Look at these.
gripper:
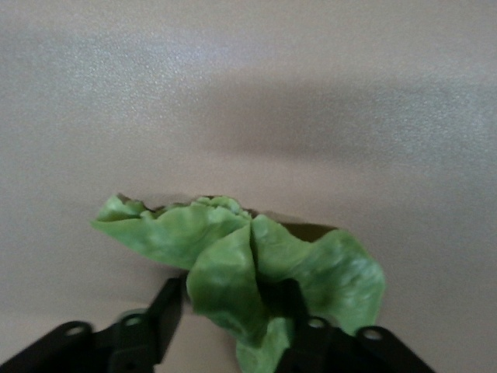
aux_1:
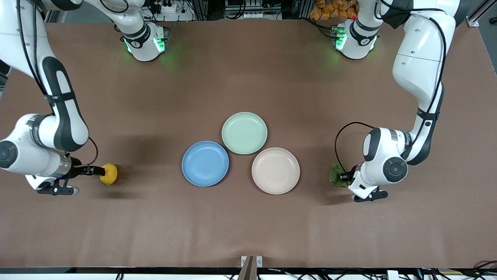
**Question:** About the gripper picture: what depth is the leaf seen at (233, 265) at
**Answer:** roughly 5.0 inches

